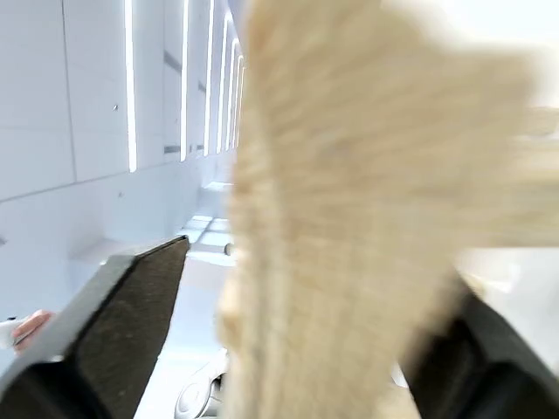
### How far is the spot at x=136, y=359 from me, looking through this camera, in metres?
0.067 m

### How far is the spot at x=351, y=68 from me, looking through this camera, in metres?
0.060 m

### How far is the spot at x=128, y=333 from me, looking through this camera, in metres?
0.065 m

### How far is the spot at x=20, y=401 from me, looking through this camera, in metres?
0.045 m

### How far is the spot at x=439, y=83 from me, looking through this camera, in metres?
0.058 m

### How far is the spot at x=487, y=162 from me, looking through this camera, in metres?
0.060 m

